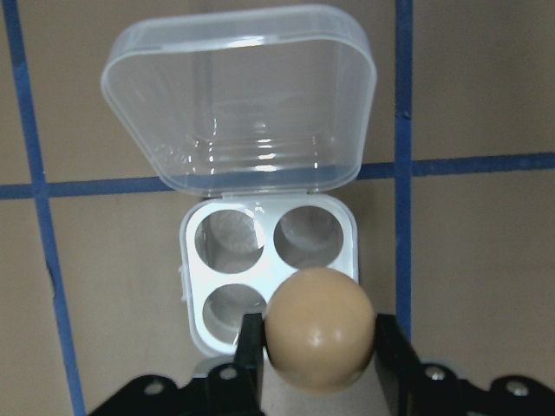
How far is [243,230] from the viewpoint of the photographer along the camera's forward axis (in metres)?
0.269

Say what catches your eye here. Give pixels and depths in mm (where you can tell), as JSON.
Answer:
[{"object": "small white four-cup egg tray", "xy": [268, 269], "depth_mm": 254}, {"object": "brown egg", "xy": [319, 330]}]

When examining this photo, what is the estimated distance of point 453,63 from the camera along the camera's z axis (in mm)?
252

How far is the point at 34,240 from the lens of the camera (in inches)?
11.64

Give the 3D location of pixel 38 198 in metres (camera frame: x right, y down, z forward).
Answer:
(-0.175, -0.007, 0.289)

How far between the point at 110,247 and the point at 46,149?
81 mm

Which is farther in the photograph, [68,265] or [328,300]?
[68,265]

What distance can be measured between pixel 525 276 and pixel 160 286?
0.848 ft

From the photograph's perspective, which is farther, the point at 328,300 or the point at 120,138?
the point at 120,138

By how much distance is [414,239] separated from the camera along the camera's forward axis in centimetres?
27.7

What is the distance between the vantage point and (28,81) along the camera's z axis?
10.68 inches

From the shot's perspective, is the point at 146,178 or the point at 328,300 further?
the point at 146,178

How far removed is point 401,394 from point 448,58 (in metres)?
0.215

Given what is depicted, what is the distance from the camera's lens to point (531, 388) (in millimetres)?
99

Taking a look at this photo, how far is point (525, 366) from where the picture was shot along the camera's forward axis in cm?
29.0

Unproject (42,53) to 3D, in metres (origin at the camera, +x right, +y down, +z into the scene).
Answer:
(-0.159, -0.104, 0.267)

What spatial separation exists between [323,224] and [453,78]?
0.408ft

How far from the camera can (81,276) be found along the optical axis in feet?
0.981
